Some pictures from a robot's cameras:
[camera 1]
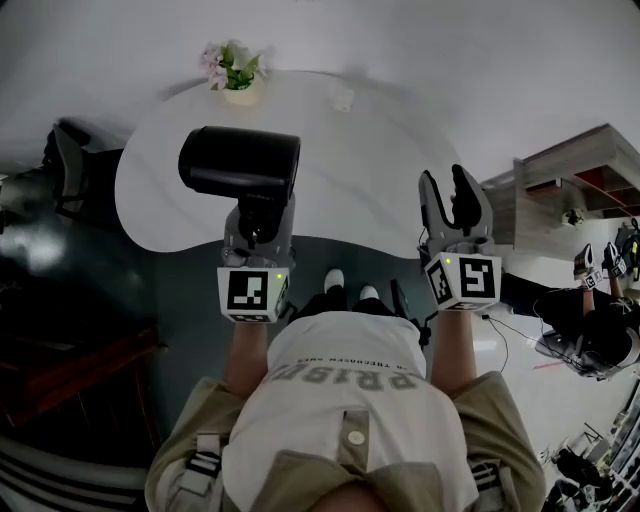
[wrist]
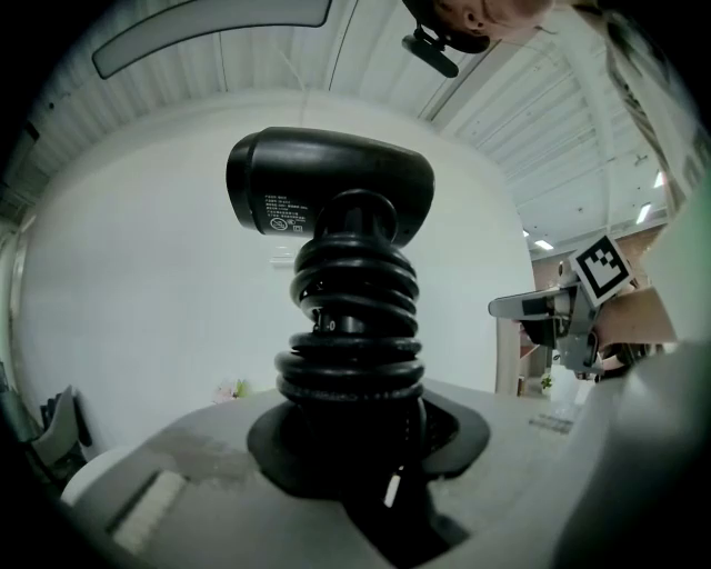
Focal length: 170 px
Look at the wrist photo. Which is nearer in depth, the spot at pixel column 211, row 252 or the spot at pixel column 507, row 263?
spot at pixel column 211, row 252
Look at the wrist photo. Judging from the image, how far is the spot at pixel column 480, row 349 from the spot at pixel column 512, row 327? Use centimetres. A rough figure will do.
23
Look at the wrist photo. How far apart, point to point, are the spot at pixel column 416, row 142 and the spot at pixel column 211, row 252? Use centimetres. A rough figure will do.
122
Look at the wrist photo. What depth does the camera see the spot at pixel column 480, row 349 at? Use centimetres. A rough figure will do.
74
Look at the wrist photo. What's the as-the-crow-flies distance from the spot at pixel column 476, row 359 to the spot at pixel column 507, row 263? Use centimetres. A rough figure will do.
70
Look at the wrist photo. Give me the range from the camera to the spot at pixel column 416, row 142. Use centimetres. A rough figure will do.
82
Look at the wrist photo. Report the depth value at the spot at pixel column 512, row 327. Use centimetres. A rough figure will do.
71
